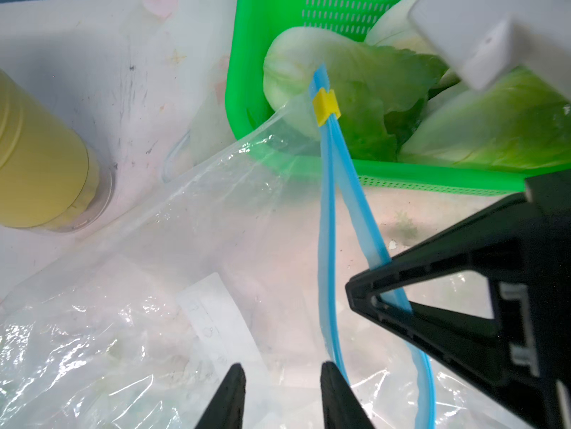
Depth of the spot at pixel (87, 51) from the viewer? Answer in a sentence. -> Seen from the camera, the spot at pixel (87, 51) lies at a depth of 331 millimetres.
At what distance from the camera does the spot at pixel (145, 228) appear? Answer in a sentence. -> From where the picture was taken, the spot at pixel (145, 228) is about 275 millimetres away.
Roughly how far is the spot at pixel (87, 51) from the spot at pixel (123, 389) in the actual scene? Answer in a sentence. -> The distance of the spot at pixel (87, 51) from the spot at pixel (123, 389) is about 395 millimetres.
